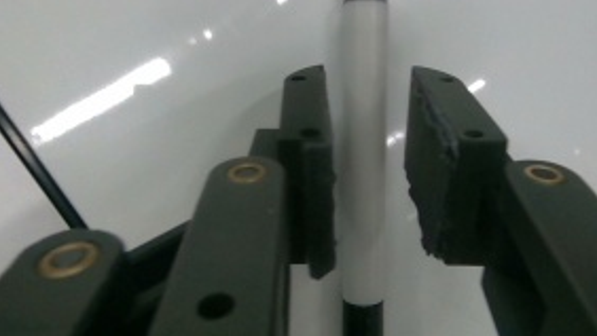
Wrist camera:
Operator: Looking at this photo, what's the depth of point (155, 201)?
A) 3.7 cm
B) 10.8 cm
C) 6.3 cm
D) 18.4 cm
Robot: B) 10.8 cm
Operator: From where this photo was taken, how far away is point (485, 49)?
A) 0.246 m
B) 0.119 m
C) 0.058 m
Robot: B) 0.119 m
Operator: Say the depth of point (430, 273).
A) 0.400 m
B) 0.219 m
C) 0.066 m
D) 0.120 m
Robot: D) 0.120 m
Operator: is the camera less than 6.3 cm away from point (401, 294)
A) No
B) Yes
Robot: A) No
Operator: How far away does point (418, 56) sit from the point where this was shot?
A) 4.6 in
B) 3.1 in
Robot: A) 4.6 in
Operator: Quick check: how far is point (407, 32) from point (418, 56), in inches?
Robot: 0.3 in.
